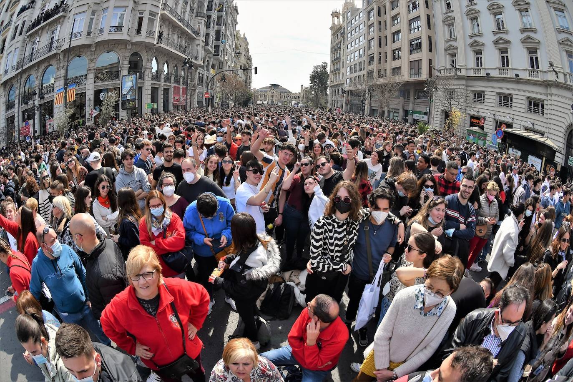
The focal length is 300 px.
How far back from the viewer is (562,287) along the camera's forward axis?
3646 mm

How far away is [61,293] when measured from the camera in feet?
10.0

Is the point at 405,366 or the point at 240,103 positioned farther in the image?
the point at 240,103

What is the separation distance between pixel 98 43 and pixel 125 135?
44.5 ft

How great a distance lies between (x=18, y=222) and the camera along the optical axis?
4.17m

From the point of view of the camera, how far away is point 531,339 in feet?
8.48

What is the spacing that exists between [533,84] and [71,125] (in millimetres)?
21065

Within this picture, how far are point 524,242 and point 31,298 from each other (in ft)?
21.9

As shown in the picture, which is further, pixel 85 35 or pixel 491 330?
pixel 85 35

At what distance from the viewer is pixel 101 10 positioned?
1822 cm

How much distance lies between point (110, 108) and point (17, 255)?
20.0 metres

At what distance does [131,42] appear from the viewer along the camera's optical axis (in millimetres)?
26484

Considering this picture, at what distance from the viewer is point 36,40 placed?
523 inches

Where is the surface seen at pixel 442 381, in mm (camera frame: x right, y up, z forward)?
(970, -1185, 1878)

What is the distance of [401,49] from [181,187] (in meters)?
49.2

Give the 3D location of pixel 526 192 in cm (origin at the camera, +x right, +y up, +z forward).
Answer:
(600, -3, 755)

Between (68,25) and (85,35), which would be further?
(85,35)

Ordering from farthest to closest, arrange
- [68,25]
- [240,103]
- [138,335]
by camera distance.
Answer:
[240,103]
[68,25]
[138,335]

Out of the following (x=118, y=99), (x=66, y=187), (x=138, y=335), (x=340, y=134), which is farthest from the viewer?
(x=118, y=99)

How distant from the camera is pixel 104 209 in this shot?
4500mm

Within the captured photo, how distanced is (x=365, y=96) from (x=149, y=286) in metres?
57.5

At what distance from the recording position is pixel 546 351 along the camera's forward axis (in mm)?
2676

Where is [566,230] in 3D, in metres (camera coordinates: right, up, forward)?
(3.84, -0.54, 4.13)
